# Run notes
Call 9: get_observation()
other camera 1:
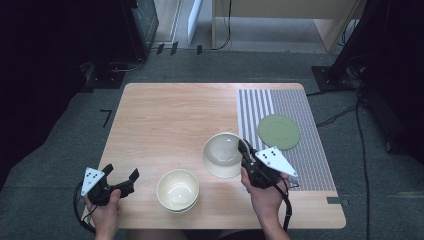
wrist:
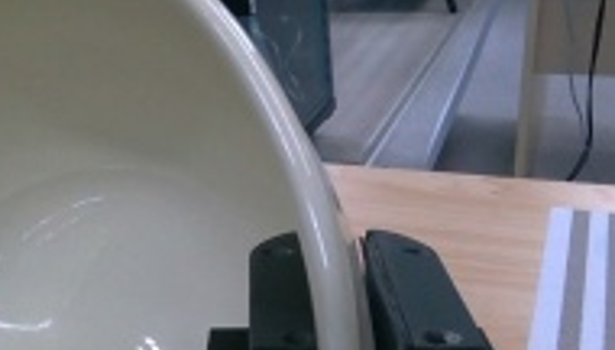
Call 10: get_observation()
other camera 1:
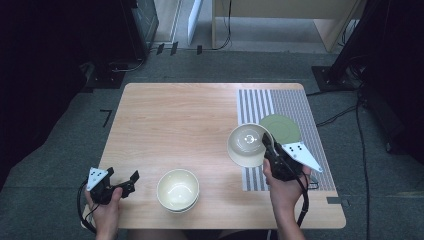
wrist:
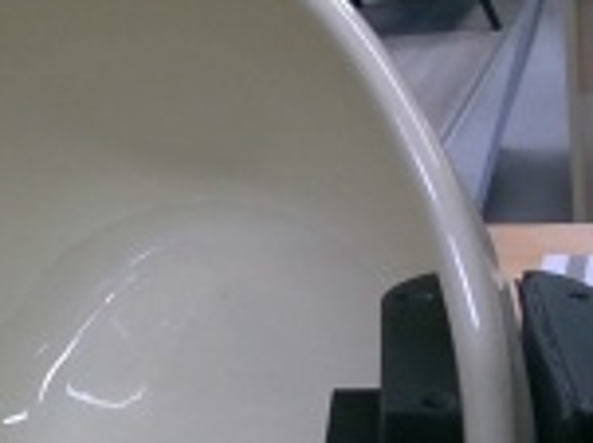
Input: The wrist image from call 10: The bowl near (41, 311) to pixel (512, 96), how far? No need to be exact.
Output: ~169 centimetres.
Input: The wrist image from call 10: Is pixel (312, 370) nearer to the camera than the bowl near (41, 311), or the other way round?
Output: Pixel (312, 370).
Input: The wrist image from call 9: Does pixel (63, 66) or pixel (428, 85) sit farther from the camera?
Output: Pixel (428, 85).
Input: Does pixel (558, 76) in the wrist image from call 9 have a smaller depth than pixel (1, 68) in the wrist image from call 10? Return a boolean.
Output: False
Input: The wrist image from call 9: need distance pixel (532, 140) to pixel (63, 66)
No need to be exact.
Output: ~171 centimetres.
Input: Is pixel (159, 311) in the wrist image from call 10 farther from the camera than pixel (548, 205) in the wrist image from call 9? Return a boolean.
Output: False
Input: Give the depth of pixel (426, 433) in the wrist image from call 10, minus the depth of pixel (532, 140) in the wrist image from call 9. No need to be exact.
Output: -168 centimetres.
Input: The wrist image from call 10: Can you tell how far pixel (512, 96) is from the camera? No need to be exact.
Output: ~177 centimetres.
